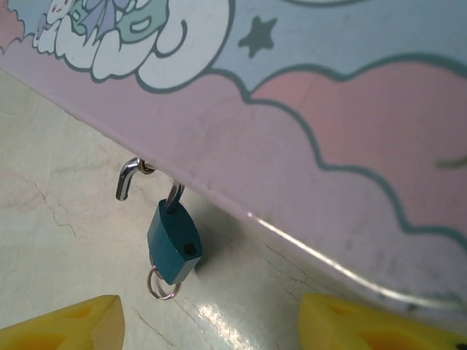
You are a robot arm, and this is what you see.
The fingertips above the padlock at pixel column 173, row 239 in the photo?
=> no
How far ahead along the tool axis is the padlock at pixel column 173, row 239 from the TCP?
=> 3.0 centimetres
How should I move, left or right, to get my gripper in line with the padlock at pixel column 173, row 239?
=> left
